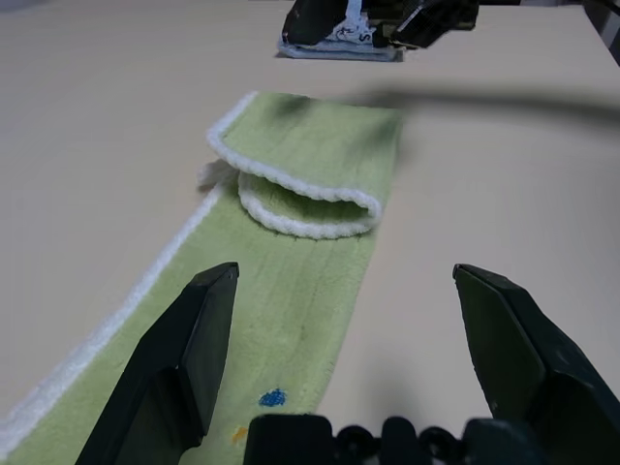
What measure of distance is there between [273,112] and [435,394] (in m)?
0.23

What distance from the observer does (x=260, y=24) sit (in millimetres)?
660

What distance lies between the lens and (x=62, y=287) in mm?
232

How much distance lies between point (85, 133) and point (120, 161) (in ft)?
0.27

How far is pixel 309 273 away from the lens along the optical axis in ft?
0.73

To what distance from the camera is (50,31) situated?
67.3cm

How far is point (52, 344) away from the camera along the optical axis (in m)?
0.20

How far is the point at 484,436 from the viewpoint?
0.193 ft

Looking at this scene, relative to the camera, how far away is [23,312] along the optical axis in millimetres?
219

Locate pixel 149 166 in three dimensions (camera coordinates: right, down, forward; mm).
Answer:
(-140, -60, 331)

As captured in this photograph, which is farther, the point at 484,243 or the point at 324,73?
the point at 324,73

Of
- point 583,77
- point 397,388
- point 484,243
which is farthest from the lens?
point 583,77

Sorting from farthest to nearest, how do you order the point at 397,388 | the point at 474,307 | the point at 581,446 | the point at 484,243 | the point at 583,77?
the point at 583,77
the point at 484,243
the point at 397,388
the point at 474,307
the point at 581,446

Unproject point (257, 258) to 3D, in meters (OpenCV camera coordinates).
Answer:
(-0.032, 0.014, 0.233)

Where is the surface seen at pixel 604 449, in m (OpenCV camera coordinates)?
(0.050, 0.037, 0.065)

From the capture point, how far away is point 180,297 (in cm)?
9.6

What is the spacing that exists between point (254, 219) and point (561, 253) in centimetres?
19.8

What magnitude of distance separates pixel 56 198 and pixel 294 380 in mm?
251

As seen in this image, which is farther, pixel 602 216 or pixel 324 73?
pixel 324 73

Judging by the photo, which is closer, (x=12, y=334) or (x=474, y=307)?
(x=474, y=307)

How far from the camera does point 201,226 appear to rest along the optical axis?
0.26 metres

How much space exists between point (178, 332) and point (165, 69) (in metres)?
0.52

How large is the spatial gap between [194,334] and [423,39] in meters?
0.22
